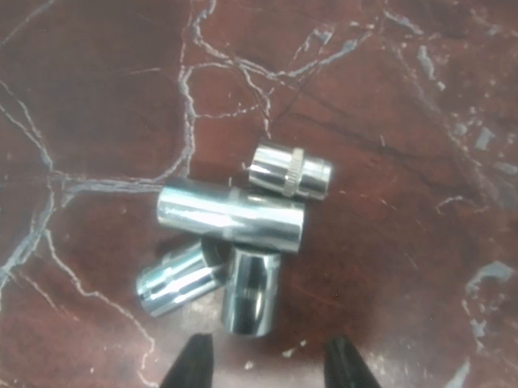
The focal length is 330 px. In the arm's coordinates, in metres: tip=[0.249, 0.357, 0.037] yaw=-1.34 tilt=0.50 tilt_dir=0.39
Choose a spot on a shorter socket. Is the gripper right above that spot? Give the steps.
Shorter socket: at (250, 292)
Spot straight below the gripper: (271, 330)
Gap right in the picture: about -0.007 m
Gap up in the picture: about 0.012 m
Picture right, in the arm's axes = (cos(yaw), sin(yaw)) = (cos(-1.34), sin(-1.34)) = (0.229, -0.973)
Picture up, in the arm's axes = (-sin(yaw), cos(yaw)) = (0.973, 0.229)
Move = gap right * picture right + gap up * picture up = -0.007 * (0.229, -0.973) + 0.012 * (0.973, 0.229) = (0.010, 0.010) m
Target = tip + move = (0.249, 0.357) + (0.010, 0.010) = (0.259, 0.367) m
Length of the move = sqrt(0.010^2 + 0.010^2) = 0.014 m
Lined up (within 0.02 m)? 0.014 < 0.02, so yes
